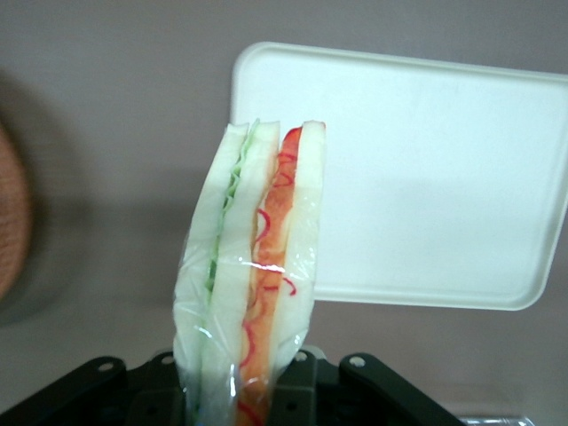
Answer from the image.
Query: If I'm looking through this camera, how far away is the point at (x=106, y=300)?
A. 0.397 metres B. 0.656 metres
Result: A
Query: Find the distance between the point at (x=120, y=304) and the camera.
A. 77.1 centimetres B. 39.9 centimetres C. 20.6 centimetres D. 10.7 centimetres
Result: B
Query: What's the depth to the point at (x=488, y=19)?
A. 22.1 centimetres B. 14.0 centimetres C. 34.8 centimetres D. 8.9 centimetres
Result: C
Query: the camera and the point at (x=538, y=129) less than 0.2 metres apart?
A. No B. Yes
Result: A
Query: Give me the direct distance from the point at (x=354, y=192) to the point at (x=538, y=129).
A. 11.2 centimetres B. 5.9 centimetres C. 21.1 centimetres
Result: C
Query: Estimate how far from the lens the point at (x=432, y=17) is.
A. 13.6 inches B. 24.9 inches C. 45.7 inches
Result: A
